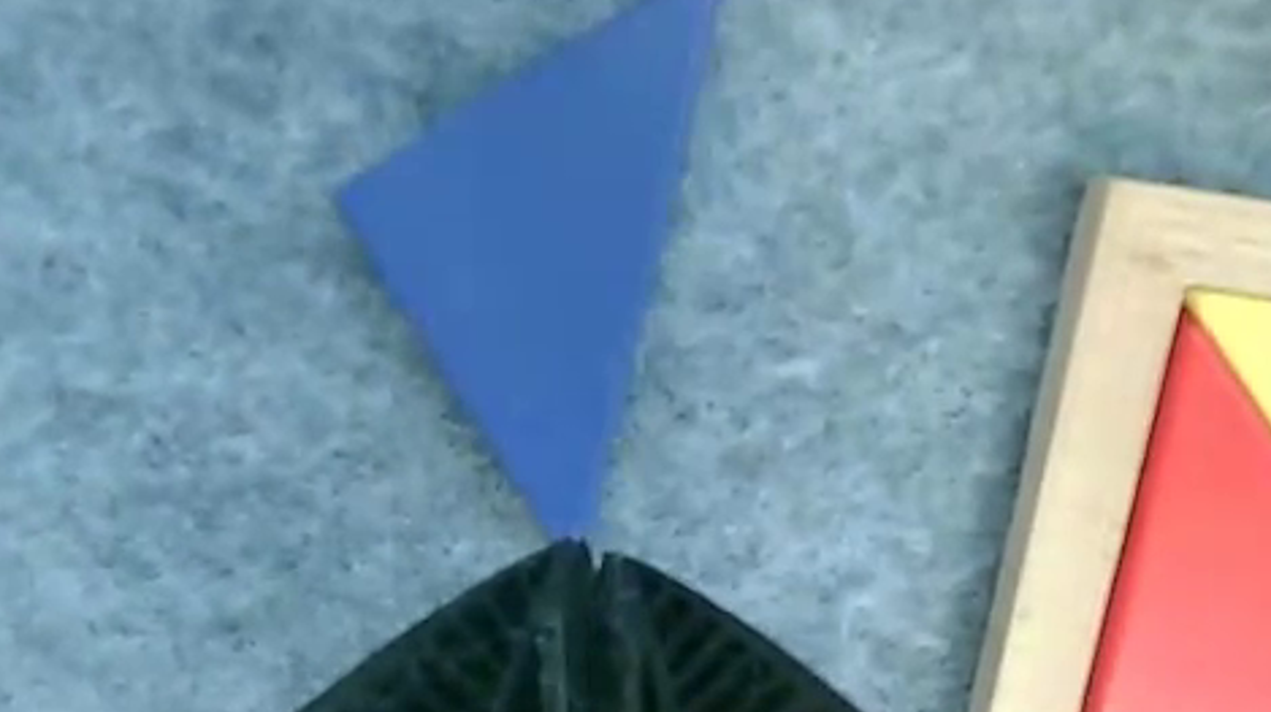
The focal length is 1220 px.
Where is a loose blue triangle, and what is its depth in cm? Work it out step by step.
Position in the image: (543, 231)
Opposite edges: (355, 174), (659, 253)
Size in the image = √((659 − 355)² + (253 − 174)²) = 314 px
True size ≈ 3.4 cm
Depth = focal length × true size / size in the image = 1220 × 3.4 / 314 = 13.2 cm
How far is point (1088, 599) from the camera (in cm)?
13.3
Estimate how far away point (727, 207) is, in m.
0.135
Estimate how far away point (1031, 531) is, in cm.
13.2
